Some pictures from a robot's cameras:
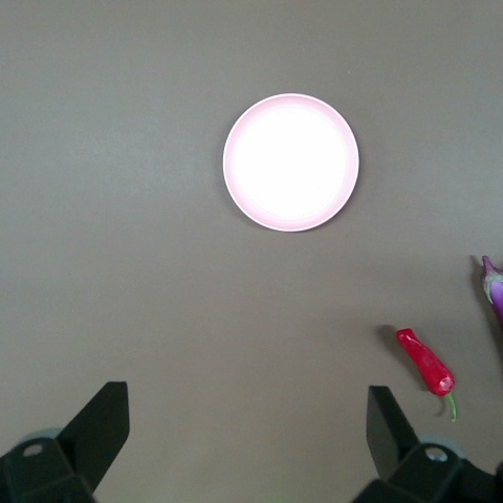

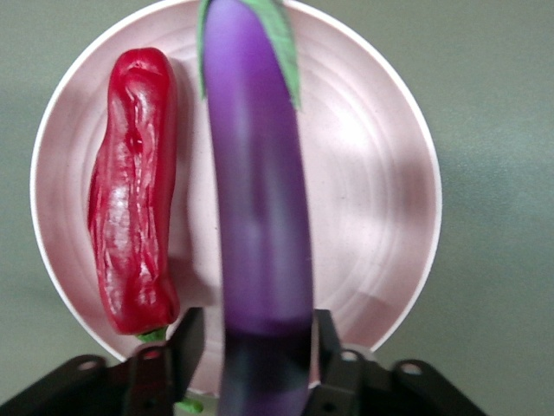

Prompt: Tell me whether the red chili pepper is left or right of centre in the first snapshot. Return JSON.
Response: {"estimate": "right"}

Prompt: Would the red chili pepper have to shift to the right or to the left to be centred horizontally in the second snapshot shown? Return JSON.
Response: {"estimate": "right"}

